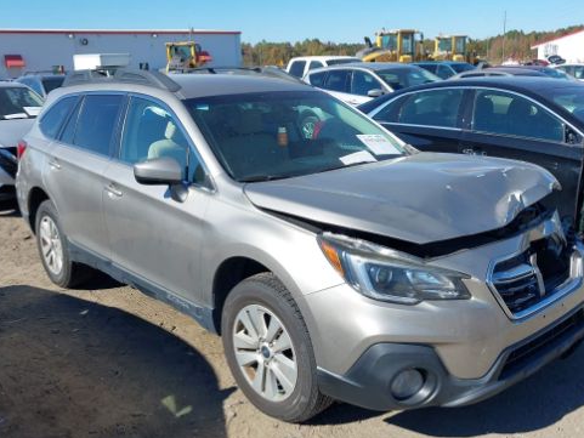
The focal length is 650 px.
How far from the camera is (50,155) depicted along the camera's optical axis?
17.3 feet

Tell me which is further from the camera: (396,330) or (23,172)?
(23,172)

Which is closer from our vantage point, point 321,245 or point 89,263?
point 321,245

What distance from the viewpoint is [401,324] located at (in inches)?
112

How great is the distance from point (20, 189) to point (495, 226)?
438 cm

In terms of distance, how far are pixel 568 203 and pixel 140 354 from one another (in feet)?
12.0

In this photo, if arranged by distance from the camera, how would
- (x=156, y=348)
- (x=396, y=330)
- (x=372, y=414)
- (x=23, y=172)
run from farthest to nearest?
(x=23, y=172) → (x=156, y=348) → (x=372, y=414) → (x=396, y=330)

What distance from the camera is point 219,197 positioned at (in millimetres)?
3560

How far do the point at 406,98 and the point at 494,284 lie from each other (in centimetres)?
438

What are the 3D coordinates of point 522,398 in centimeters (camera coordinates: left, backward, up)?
(-128, -357, -100)

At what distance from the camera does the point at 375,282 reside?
2.90 m

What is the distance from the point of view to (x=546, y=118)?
18.6 feet

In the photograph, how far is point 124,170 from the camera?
14.3 ft

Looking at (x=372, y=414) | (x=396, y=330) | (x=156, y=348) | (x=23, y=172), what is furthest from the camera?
(x=23, y=172)

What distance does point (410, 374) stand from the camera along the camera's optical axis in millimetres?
2932

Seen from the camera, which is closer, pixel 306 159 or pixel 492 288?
pixel 492 288

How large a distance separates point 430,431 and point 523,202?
1.28 metres

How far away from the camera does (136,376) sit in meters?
4.07

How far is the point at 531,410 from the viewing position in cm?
344

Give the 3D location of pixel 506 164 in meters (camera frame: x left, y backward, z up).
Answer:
(-1.29, -3.85, 0.33)

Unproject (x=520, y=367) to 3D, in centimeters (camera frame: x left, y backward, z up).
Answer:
(-109, -306, -71)

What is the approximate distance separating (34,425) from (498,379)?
243 centimetres

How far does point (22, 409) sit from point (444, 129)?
451 cm
